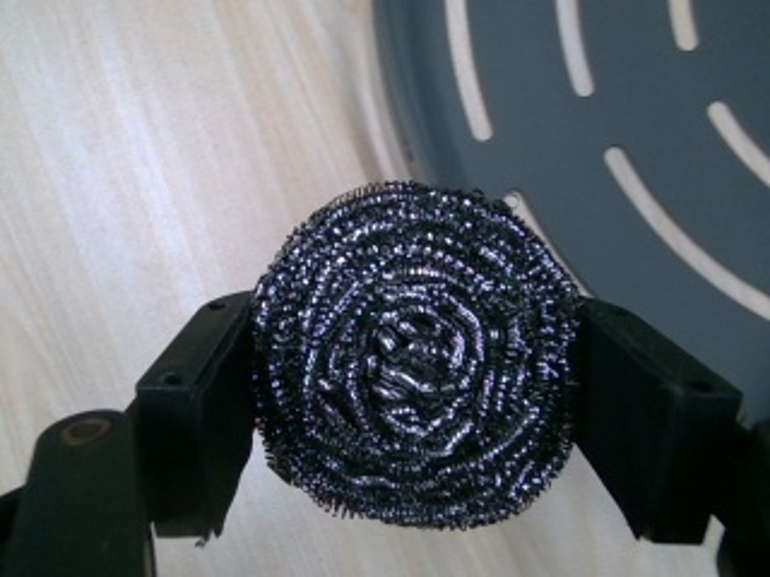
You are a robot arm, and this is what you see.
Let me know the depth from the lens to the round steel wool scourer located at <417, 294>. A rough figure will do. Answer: It's roughly 7 cm from the lens.
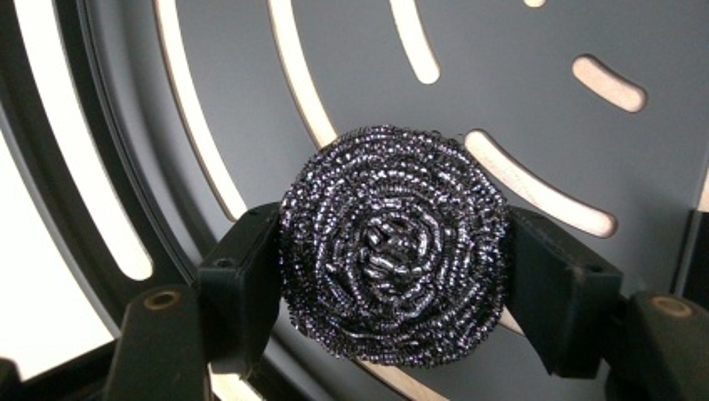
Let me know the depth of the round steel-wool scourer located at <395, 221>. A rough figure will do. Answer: It's roughly 7 cm from the lens.
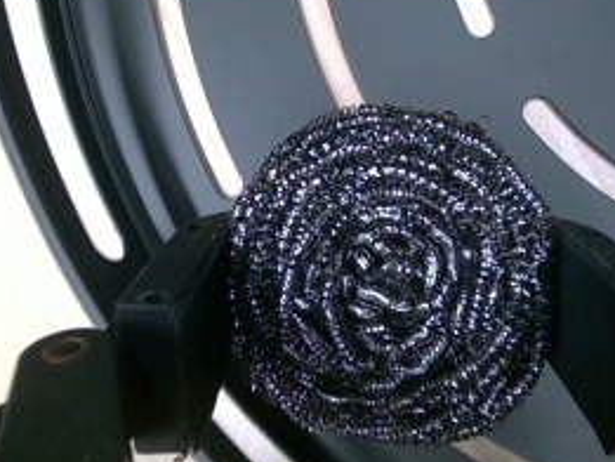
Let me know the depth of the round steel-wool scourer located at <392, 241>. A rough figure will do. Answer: It's roughly 7 cm from the lens.
